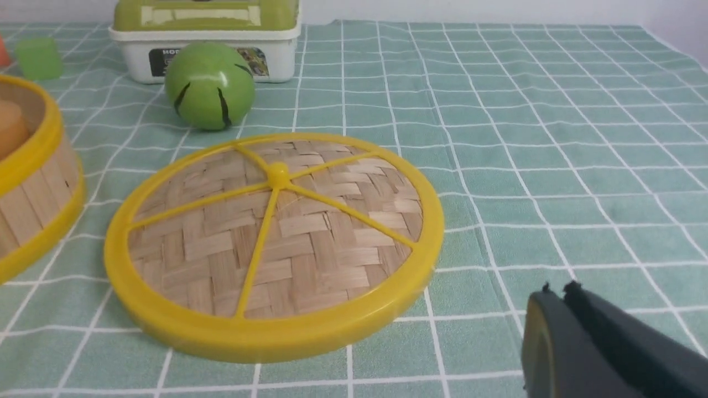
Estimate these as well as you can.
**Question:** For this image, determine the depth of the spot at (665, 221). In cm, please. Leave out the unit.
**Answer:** 36.5

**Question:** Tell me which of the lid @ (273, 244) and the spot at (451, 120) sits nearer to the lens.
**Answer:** lid @ (273, 244)

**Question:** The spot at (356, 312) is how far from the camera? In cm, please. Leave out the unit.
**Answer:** 27.1

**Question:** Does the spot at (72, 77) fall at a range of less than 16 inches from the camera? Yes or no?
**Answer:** No.

